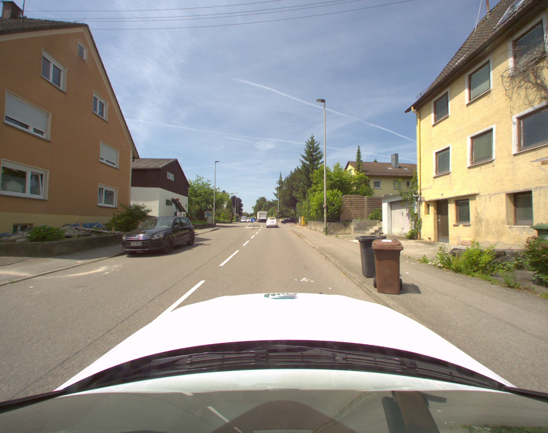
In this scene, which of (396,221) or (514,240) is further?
(396,221)

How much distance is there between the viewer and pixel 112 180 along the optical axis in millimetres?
14408

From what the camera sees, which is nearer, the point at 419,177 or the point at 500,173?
the point at 500,173

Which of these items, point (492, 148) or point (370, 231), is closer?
point (492, 148)

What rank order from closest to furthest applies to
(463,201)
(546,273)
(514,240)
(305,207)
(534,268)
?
(546,273) < (534,268) < (514,240) < (463,201) < (305,207)

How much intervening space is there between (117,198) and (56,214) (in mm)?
4841

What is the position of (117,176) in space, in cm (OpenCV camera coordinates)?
(-1169, -276, 1494)

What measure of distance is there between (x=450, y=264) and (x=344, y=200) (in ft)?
35.1

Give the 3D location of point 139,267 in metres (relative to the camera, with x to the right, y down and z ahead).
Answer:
(-4.36, 1.61, 6.48)

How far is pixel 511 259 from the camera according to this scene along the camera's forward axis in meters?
4.82

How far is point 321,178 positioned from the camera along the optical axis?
67.8ft

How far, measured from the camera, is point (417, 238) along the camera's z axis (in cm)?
1063

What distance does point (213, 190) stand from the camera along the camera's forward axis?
34064 mm

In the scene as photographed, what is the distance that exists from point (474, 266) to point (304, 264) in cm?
404

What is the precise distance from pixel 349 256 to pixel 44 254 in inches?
425

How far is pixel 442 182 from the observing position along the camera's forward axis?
928 cm

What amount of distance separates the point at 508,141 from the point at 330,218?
384 inches

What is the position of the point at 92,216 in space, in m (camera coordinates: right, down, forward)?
(-11.43, 0.05, 12.62)

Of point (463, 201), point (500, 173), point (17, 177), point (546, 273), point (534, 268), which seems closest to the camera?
point (546, 273)

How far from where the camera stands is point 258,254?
27.2 feet

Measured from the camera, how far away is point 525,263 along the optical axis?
4065mm

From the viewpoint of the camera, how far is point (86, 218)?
1221 centimetres

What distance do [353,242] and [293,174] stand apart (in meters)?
24.7
